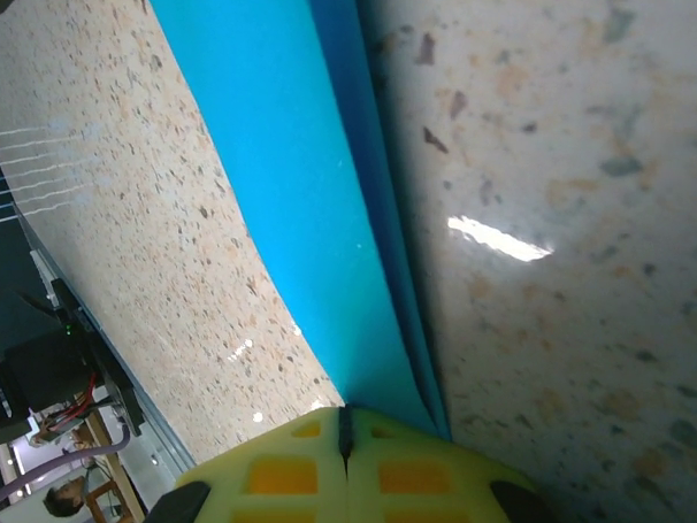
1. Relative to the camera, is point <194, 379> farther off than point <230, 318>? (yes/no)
yes
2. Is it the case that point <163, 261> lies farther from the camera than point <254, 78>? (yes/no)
yes
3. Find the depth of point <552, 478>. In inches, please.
2.4 in
